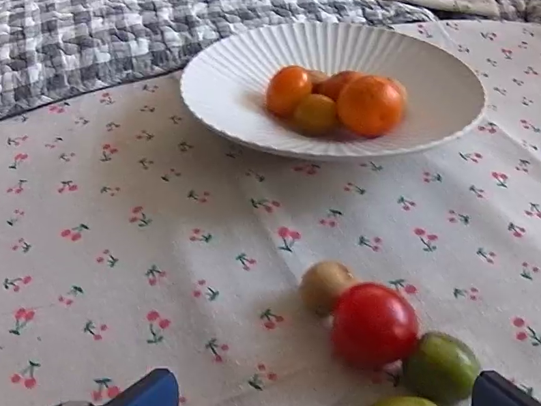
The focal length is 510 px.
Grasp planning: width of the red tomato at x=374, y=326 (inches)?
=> approx. 1.4 in
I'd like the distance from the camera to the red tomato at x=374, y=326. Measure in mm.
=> approx. 209 mm
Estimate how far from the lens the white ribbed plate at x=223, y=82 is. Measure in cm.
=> approx. 35.2 cm
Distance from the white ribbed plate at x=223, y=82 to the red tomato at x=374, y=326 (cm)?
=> approx. 23.2 cm
